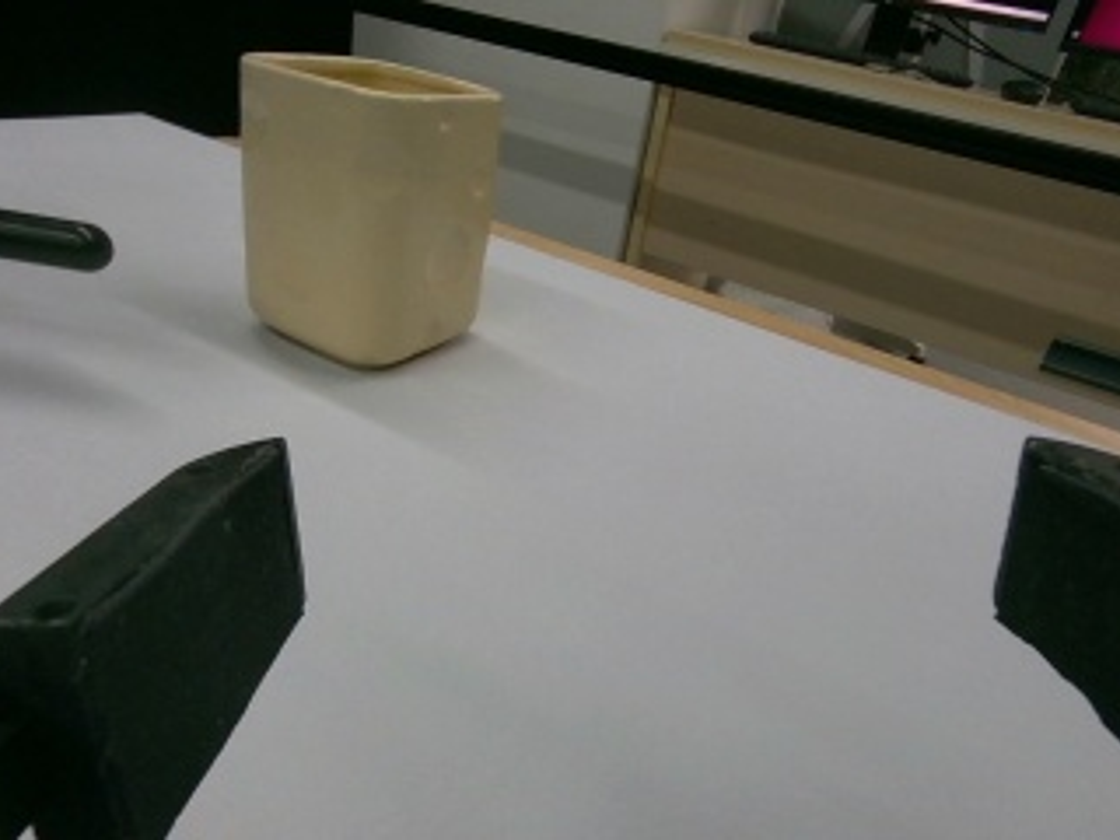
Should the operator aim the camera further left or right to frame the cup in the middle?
left

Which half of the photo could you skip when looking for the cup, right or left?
right

